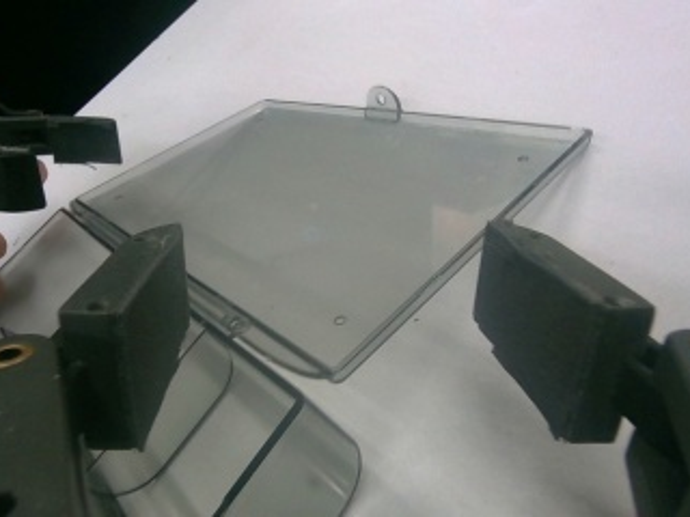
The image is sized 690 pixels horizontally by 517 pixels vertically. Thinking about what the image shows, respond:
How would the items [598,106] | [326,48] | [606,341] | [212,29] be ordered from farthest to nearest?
[212,29], [326,48], [598,106], [606,341]

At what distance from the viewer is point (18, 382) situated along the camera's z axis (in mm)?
58

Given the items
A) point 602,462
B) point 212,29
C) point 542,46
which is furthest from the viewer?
point 212,29

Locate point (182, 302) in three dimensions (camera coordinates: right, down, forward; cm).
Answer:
(-3.4, 0.9, 9.4)

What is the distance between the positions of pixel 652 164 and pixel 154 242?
0.14m

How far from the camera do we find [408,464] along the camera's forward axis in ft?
0.40

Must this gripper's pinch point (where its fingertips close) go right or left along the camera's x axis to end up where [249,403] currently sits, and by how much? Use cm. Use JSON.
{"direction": "left", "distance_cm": 2.9}

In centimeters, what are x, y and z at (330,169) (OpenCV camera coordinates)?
(-0.7, -4.0, 21.3)

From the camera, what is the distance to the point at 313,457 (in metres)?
0.13

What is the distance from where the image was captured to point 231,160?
0.25m

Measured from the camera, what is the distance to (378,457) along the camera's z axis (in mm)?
125

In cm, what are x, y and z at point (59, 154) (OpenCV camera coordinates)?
(-14.9, -5.5, 23.1)

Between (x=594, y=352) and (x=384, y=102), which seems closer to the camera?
(x=594, y=352)

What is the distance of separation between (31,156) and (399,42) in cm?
19.2

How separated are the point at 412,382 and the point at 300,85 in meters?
0.20

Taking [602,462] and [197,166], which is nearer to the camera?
[602,462]

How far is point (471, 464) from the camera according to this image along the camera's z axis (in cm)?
11.6

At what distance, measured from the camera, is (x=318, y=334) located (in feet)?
0.52

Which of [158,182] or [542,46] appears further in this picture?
[158,182]

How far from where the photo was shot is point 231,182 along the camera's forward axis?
0.24m

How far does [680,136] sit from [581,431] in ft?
0.39

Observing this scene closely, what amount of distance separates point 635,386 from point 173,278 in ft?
0.26

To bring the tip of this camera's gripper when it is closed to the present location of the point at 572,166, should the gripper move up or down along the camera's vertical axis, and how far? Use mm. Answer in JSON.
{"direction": "up", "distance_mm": 36}

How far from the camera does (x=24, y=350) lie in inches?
2.54

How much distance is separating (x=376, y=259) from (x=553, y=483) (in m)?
0.09

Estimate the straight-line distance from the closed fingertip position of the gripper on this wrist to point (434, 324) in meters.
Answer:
0.04

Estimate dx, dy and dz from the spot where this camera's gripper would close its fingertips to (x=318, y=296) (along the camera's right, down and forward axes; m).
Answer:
(-0.008, 0.007, 0.055)
